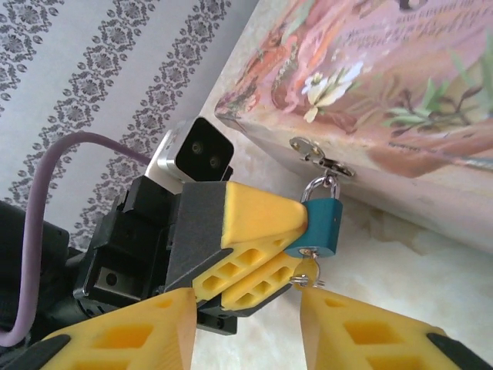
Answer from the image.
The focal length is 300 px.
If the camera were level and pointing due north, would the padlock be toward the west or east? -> east
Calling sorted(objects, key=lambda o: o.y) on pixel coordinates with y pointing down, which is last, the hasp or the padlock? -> the padlock
